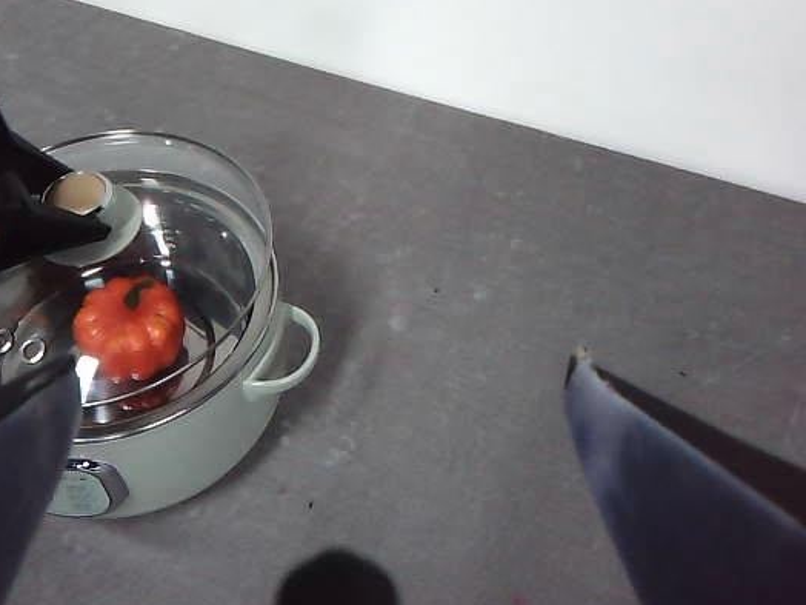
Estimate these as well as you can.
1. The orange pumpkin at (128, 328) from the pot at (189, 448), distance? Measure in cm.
10.0
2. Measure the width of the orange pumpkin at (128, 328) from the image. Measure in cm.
7.4
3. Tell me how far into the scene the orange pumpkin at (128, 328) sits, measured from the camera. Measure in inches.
19.6
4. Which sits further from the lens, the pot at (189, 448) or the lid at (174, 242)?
lid
